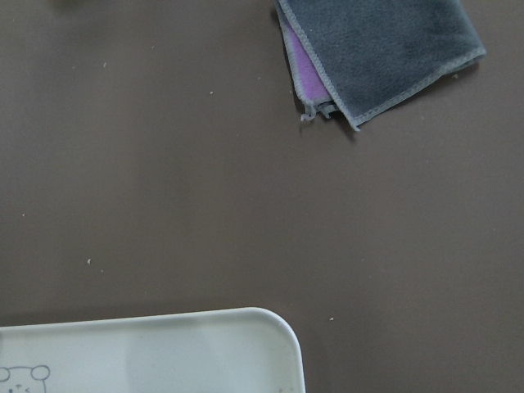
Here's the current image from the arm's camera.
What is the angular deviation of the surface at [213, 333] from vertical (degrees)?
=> 89
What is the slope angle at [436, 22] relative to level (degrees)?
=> 6
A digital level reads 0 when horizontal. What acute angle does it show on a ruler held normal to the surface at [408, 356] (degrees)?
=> 90
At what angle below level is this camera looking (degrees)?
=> 75
